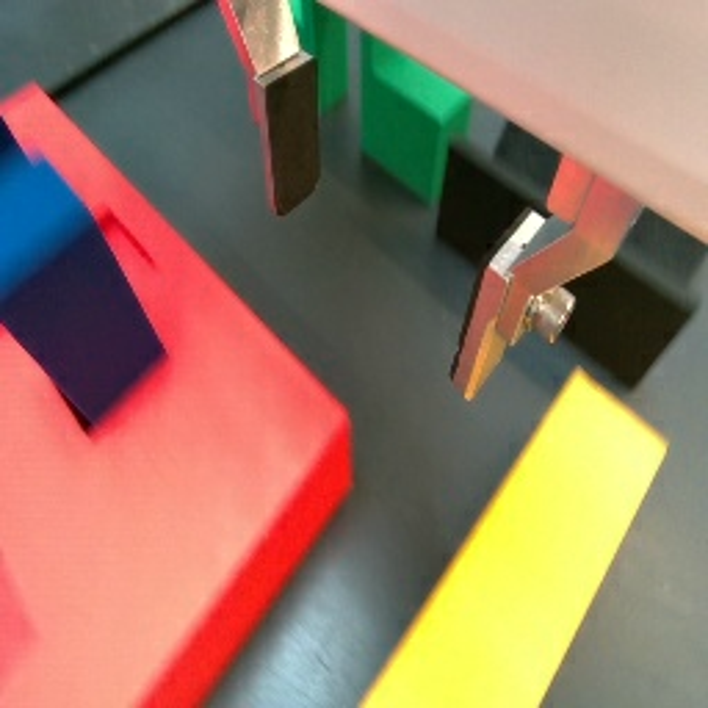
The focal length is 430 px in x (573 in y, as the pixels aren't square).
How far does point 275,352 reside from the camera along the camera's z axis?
0.521ft

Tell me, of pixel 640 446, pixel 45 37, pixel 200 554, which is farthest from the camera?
pixel 45 37

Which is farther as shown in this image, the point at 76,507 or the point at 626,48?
the point at 76,507

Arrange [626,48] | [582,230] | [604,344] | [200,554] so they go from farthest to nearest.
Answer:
[604,344], [200,554], [582,230], [626,48]

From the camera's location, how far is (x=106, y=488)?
5.50 inches

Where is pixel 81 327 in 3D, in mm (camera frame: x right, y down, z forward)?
(-78, -7, 127)

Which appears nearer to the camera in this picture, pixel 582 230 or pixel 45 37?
pixel 582 230

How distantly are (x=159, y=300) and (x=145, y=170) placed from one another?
0.15 meters

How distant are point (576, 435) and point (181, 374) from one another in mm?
147

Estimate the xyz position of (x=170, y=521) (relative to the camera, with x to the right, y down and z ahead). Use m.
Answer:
(-0.055, 0.038, 0.135)

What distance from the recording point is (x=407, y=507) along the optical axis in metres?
0.19

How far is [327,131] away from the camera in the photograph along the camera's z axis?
0.30 m

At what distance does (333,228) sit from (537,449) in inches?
5.97

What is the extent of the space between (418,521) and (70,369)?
13.7 cm

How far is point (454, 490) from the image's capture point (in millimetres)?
191

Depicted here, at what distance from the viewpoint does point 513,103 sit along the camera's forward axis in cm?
6.6

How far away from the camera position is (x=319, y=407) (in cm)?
14.9

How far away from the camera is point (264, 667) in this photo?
165 millimetres

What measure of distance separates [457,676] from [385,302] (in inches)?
5.57

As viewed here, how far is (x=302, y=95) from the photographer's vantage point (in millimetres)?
157

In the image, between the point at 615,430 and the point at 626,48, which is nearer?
the point at 626,48

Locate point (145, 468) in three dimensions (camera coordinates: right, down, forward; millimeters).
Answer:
(-66, 28, 142)

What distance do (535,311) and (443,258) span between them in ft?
0.43
